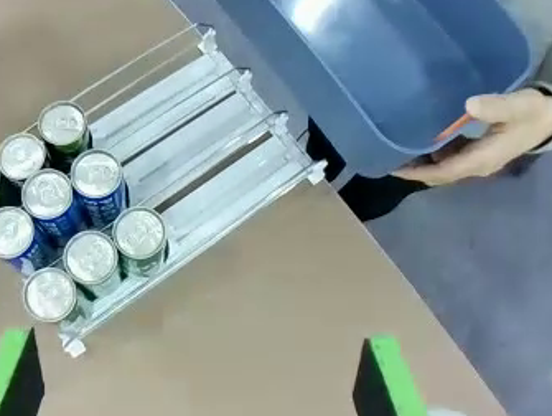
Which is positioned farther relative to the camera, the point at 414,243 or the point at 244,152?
the point at 414,243

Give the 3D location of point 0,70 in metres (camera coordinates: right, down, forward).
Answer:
(-0.366, -0.185, 0.720)

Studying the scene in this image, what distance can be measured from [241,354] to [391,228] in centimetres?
114.8

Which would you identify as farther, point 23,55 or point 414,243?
point 414,243

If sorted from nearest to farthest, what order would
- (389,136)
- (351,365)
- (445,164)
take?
(445,164) < (389,136) < (351,365)

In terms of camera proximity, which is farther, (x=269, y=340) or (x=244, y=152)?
(x=244, y=152)

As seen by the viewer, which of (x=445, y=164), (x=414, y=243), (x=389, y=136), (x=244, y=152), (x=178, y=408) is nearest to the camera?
(x=445, y=164)

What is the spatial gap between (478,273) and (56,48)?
145.2 cm

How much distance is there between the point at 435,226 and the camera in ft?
5.861

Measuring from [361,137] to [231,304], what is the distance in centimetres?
29.4

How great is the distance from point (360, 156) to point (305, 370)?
0.299m

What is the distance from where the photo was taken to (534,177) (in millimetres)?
1905

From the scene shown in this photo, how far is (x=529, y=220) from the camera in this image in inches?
73.25

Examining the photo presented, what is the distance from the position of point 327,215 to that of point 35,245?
36.2cm

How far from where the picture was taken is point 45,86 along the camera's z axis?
72.6cm

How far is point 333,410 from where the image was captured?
0.682m

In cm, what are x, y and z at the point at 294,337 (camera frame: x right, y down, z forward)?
(2.4, 15.4, 69.8)

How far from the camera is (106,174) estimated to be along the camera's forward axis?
56.6cm

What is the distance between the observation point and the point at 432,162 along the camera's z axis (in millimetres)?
515

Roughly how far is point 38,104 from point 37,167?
18.6 cm

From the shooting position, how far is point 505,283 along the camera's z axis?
1.786 meters

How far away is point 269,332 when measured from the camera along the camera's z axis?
2.275 feet

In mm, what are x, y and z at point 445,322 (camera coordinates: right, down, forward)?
(514, 342, 1716)
